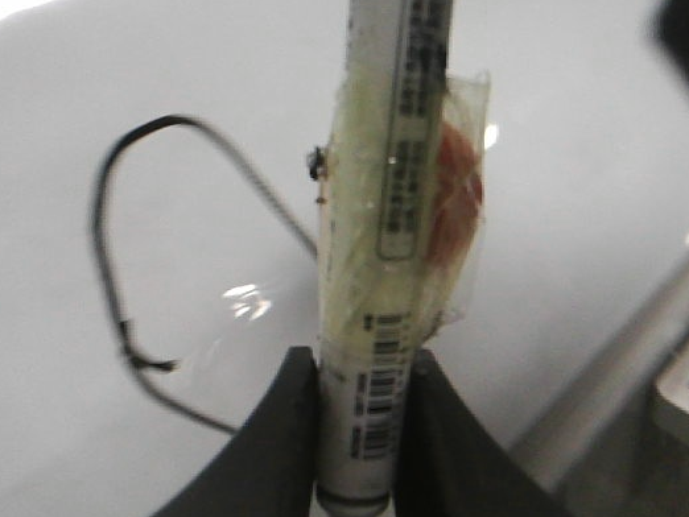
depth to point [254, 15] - 8.6 in.
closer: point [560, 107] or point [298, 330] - Point [298, 330].
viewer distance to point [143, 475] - 6.9 in.
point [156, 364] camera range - 7.2 in.
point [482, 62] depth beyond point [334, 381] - 6.6 in.
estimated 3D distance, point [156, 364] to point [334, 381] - 3.9 in.
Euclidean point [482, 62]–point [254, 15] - 3.9 in.
